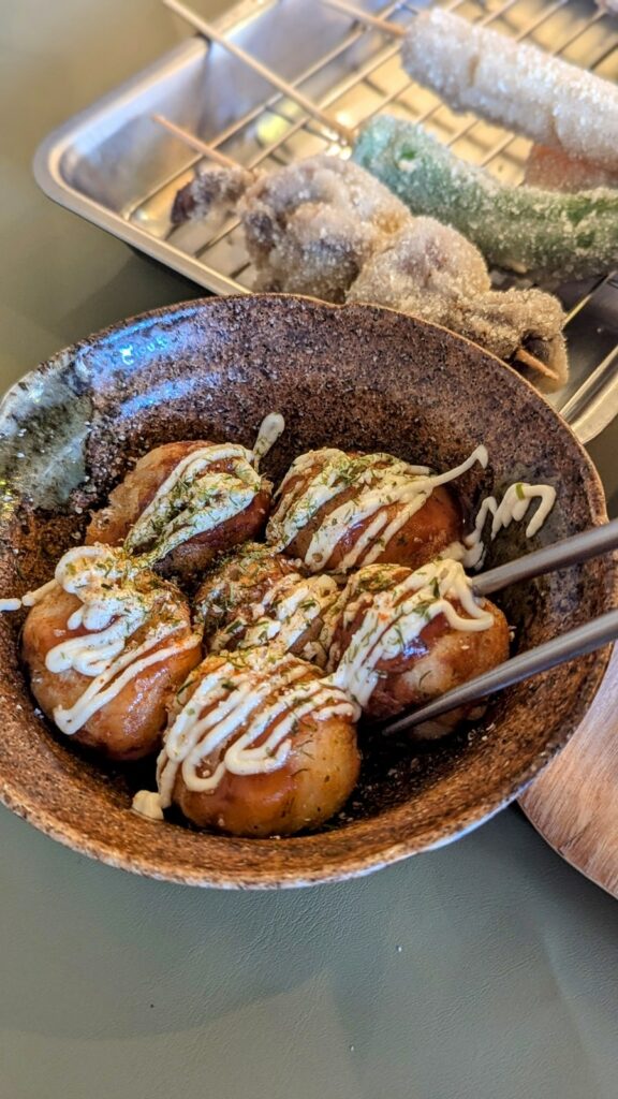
The bamboo skewer seen at [194, 142] is roughly 4 millimetres across.
The span of the takoyaki ball seen at [111, 661] from edge to edge is 35 millimetres.
Physically, the skewered fried food seen at [349, 265] is about 102 millimetres in length.
